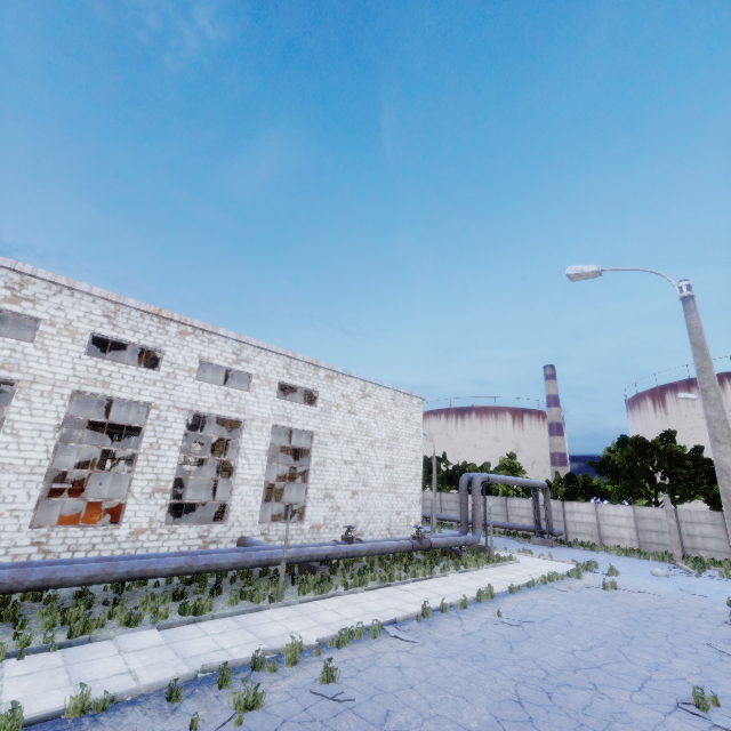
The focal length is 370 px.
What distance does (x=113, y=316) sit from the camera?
16.1 m

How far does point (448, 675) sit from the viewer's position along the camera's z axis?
8.34m

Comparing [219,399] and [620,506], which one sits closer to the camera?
[219,399]

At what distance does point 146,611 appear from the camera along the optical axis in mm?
10945

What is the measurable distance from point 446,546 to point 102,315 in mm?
21588

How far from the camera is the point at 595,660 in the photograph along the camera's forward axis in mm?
9609

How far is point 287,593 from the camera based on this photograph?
13.7 metres

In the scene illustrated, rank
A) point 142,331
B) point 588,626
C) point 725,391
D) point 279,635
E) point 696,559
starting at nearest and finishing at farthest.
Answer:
point 279,635 → point 588,626 → point 142,331 → point 696,559 → point 725,391

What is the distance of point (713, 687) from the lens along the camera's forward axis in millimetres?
8609

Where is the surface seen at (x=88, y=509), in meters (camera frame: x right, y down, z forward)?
(-12.63, 6.59, 16.67)

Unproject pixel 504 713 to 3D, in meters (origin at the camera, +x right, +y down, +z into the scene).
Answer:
(2.67, 6.70, 7.04)

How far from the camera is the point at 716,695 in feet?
25.4

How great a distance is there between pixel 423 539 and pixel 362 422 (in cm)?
820

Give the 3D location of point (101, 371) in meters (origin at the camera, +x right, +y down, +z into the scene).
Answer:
(-11.17, 0.27, 15.44)

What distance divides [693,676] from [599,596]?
25.2 feet

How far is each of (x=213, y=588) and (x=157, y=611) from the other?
9.63 feet

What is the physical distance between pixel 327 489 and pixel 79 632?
13984 mm

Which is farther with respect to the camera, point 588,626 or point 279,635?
point 588,626

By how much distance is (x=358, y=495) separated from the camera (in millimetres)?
23609

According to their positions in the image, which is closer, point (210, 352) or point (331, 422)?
point (210, 352)

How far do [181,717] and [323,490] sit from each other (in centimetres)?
1573

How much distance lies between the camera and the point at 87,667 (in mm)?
7711

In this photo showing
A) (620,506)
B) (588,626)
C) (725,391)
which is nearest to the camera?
(588,626)
